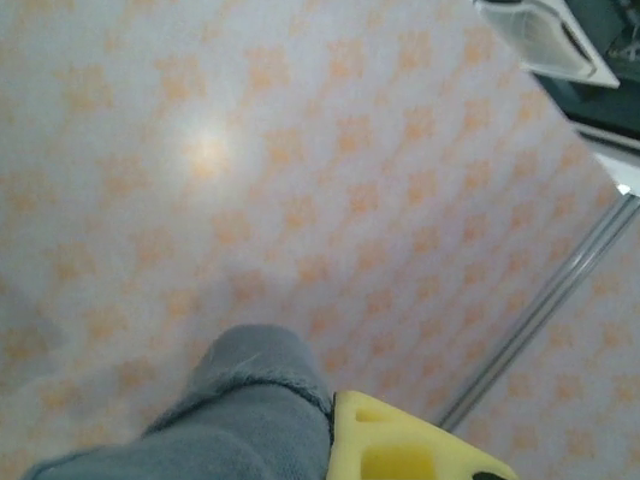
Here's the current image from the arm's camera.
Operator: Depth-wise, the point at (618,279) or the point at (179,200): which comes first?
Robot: the point at (179,200)
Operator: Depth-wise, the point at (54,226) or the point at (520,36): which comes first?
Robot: the point at (54,226)
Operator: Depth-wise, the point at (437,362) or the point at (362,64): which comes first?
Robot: the point at (362,64)
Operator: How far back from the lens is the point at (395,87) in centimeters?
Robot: 59.6 cm
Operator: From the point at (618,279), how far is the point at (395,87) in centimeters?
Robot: 57.4 cm
